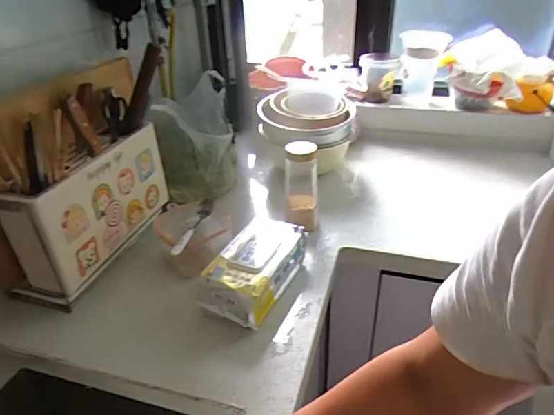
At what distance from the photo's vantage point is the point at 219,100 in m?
1.158

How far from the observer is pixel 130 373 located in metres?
0.649

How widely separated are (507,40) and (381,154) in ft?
1.495

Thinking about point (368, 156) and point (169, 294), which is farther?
point (368, 156)

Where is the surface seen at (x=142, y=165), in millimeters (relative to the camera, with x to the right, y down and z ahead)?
(-288, -89, 888)

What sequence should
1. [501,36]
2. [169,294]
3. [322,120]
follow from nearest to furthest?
[169,294], [322,120], [501,36]

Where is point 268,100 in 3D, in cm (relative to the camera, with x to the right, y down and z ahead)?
(-2.4, -30.6, 120.2)

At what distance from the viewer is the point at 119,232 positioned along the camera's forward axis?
2.781 feet

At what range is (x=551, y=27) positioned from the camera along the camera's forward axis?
1.198 metres

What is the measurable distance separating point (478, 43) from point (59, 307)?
122.6cm

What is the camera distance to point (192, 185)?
1068 mm

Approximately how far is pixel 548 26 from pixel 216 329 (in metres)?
1.241

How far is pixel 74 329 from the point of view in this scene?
2.404ft

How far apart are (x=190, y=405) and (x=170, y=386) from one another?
0.051 meters

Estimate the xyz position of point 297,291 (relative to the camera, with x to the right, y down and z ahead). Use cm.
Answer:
(3.8, 16.2, 79.9)

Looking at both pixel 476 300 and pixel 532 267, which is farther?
pixel 476 300

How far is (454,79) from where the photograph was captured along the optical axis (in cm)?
116.0

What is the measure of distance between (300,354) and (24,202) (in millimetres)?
490

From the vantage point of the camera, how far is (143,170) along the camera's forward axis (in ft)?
2.939

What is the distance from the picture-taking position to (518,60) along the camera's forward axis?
45.78 inches

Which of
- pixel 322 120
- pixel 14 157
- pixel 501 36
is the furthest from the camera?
pixel 501 36

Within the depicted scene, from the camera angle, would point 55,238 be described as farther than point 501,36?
No

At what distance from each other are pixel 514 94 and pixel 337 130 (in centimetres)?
52.8
